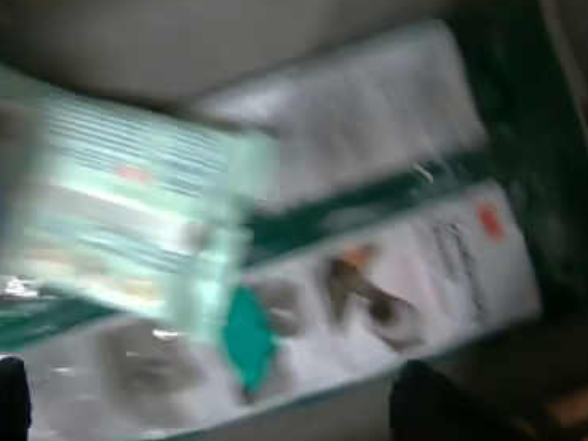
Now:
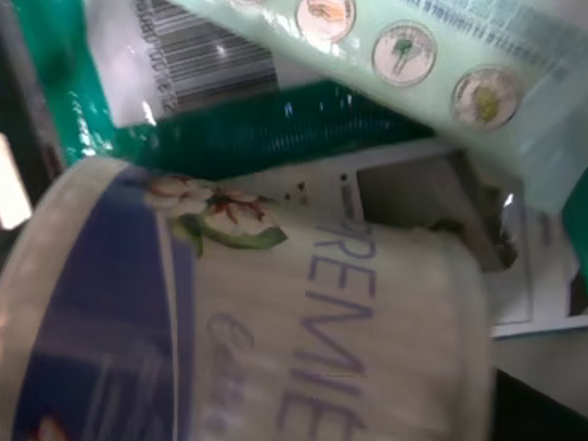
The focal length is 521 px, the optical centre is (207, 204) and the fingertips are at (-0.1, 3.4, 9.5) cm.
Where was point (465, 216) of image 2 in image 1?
[164, 353]
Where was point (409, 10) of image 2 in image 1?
[92, 250]
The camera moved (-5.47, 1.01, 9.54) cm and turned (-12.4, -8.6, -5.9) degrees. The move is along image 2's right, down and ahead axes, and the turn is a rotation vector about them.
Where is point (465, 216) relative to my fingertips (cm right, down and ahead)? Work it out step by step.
In image 1: (164, 353)
Lens distortion: small
Corrected for the turn = (164, 353) rotated by (12.4, 8.6, 5.9) degrees = (234, 235)
Shift in x = 234 − 465 = -231 px
Pixels from centre = 234 − 207 = 27 px
Depth = (focal length × move right − pixels from centre × move ahead) / shift = (521 × (-5.47) − 27 × 9.54) / (-231) = (-2849.87 − 257.58) / (-231) = -3107.45 / (-231) = 13.5 cm
Right of the camera = (x − centre x) × depth / focal length = (465 − 207) × 13.5 / 521 = 6.7 cm
Down from the camera = (y − centre y) × depth / focal length = (216 − 204) × 13.5 / 521 = 0.3 cm
From the fingertips = (right, down, depth) − fingertips = (6.7, 0.3, 13.5) − (-0.1, 3.4, 9.5) = (6.8, -3.1, 4.0) cm
Between the fingers? no
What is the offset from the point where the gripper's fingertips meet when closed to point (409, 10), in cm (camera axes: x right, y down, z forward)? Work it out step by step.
In image 1: (92, 250)
Lens distortion: small
Corrected for the turn = (92, 250) rotated by (12.4, 8.6, 5.9) degrees = (173, 129)
Shift in x = 173 − 409 = -236 px
Pixels from centre = 173 − 207 = -34 px
Depth = (focal length × move right − pixels from centre × move ahead) / shift = (521 × (-5.47) − (-34) × 9.54) / (-236) = (-2849.87 − (-324.36)) / (-236) = -2525.51 / (-236) = 10.7 cm
Right of the camera = (x − centre x) × depth / focal length = (409 − 207) × 10.7 / 521 = 4.1 cm
Down from the camera = (y − centre y) × depth / focal length = (10 − 204) × 10.7 / 521 = -4.0 cm
From the fingertips = (right, down, depth) − fingertips = (4.1, -4.0, 10.7) − (-0.1, 3.4, 9.5) = (4.2, -7.4, 1.2) cm
Between the fingers? no
